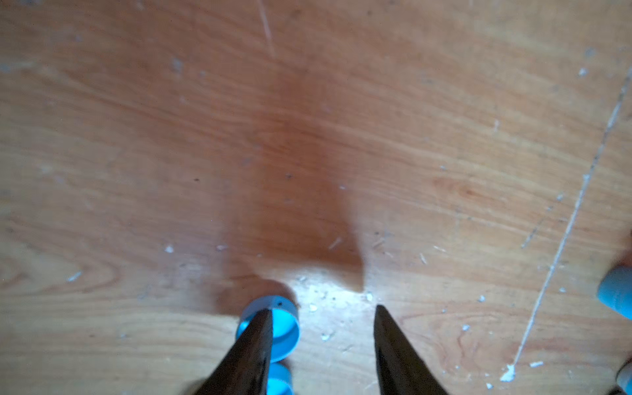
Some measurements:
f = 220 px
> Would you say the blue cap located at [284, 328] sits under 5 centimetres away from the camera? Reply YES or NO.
NO.
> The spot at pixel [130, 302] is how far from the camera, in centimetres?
It's about 8.5 centimetres away.
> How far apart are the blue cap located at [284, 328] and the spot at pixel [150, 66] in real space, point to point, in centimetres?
Just about 10.4 centimetres.
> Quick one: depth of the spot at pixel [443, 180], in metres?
0.096 metres, roughly.
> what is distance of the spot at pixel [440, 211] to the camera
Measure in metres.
I'd estimate 0.100 metres.
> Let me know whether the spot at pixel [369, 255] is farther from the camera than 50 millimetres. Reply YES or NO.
YES.
